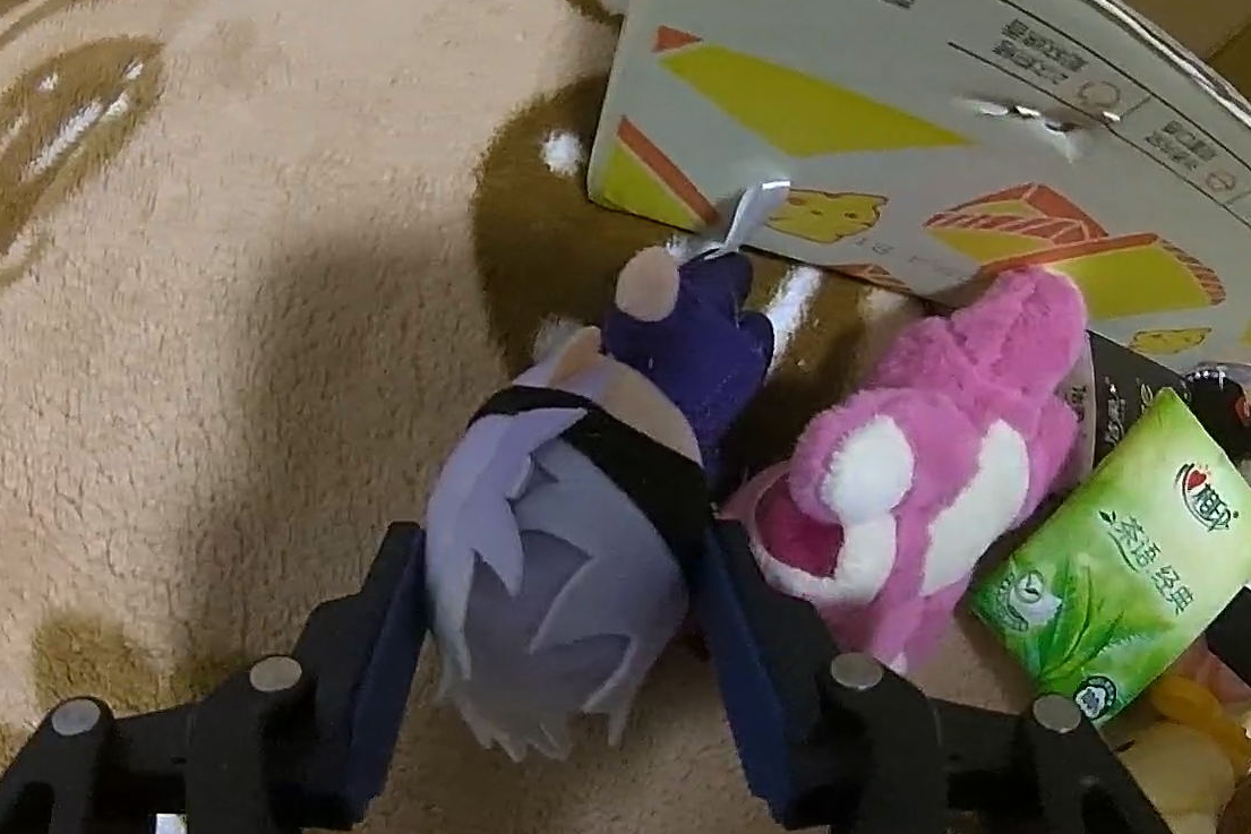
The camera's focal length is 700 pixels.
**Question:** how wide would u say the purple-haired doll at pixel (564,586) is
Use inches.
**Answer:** 1.7 in

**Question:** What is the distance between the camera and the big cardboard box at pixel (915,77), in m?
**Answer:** 0.095 m

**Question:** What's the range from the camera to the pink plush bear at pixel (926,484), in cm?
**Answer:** 11.4 cm

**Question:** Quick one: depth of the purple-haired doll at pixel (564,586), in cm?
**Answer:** 9.9 cm

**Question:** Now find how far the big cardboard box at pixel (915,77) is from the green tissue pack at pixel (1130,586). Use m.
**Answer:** 0.125 m

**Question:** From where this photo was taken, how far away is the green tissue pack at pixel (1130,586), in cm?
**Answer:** 11.6 cm

